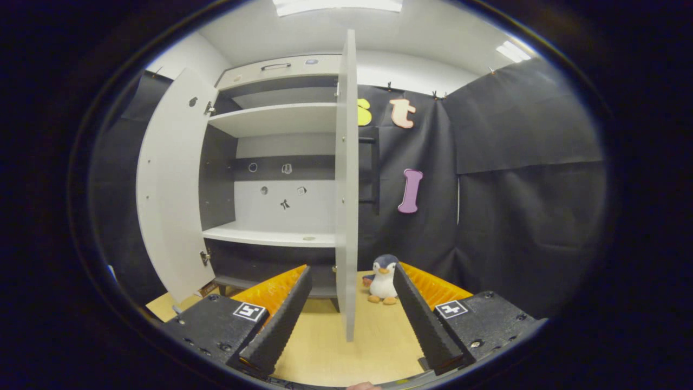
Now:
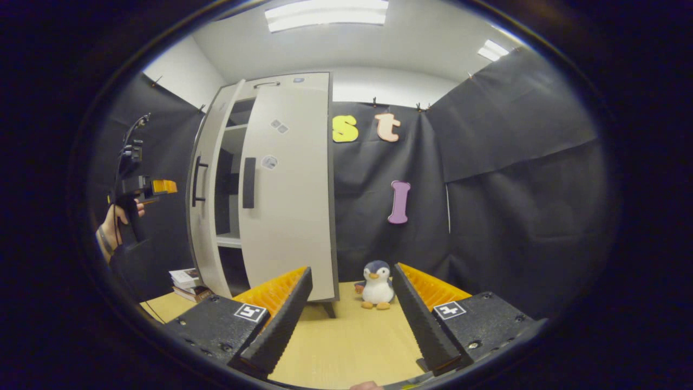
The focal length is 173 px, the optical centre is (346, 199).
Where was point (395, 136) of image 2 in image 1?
[410, 123]
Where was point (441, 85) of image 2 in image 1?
[460, 75]
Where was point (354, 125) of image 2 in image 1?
[367, 109]
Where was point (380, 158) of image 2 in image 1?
[394, 145]
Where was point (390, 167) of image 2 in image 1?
[403, 154]
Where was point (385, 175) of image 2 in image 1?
[398, 162]
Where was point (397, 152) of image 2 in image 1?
[410, 139]
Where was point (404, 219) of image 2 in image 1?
[414, 208]
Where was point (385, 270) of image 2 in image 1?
[395, 265]
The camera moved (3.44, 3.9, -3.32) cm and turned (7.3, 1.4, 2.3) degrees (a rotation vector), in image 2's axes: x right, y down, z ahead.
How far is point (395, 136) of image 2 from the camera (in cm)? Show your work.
In image 1: (410, 123)
Lens distortion: too large to triangulate
Estimated depth: about 108.4 cm
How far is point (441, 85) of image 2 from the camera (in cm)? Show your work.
In image 1: (460, 75)
Lens distortion: too large to triangulate
Estimated depth: about 120.1 cm
